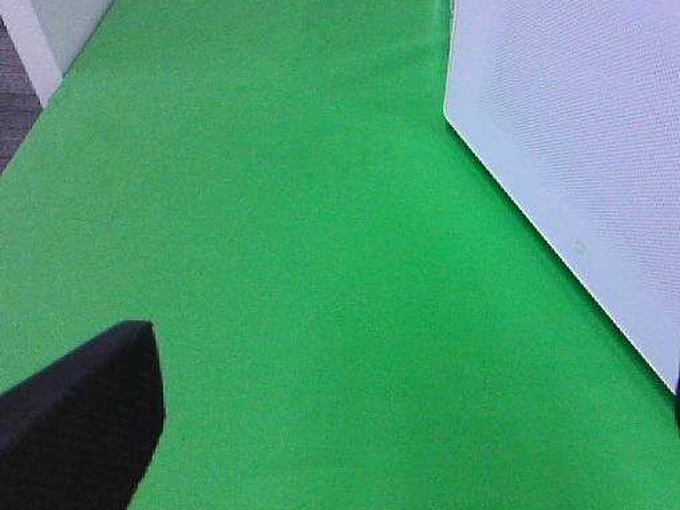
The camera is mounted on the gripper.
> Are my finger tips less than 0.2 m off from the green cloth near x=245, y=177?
No
